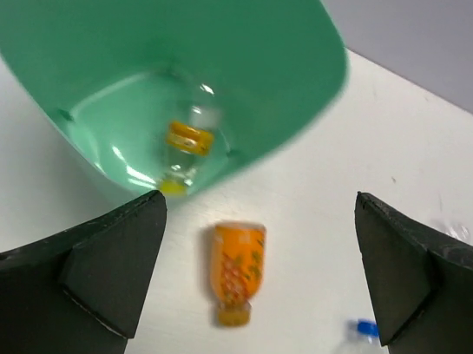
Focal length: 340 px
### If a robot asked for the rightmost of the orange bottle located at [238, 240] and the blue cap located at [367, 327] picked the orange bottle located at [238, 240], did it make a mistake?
yes

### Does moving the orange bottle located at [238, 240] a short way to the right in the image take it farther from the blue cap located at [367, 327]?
no

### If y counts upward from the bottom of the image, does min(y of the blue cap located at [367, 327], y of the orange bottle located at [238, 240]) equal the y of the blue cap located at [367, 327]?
yes

